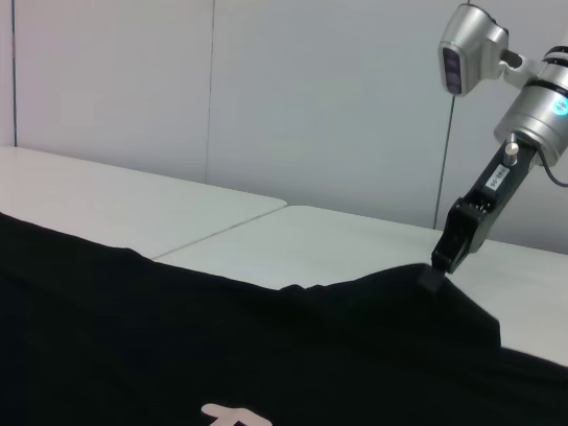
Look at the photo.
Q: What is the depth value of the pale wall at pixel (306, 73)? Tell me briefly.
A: Roughly 0.896 m from the viewpoint.
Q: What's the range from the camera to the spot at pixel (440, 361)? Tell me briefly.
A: Estimated at 0.460 m.
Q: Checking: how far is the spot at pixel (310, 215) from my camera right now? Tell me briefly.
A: Roughly 0.867 m from the viewpoint.
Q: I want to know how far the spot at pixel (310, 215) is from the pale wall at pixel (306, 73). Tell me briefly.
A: Somewhere around 0.202 m.
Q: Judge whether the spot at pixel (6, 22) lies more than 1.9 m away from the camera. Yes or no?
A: no
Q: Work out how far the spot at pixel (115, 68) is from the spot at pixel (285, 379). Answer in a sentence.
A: It's about 0.735 m.
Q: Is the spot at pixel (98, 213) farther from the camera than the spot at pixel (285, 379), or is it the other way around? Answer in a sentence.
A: The more distant is the spot at pixel (98, 213).
